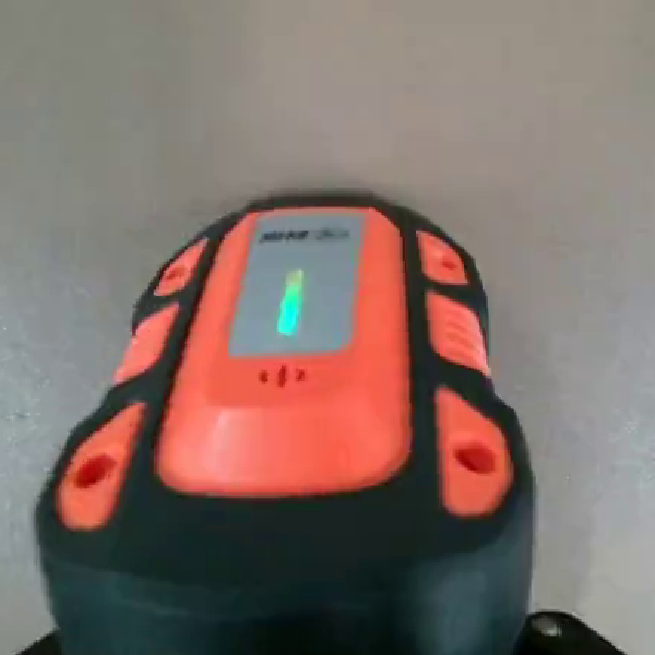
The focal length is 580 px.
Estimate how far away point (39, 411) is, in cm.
15.1
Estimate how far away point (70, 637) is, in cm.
6.8
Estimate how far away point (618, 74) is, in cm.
12.4
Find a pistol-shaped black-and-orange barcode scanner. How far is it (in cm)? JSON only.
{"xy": [285, 519], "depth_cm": 6.7}
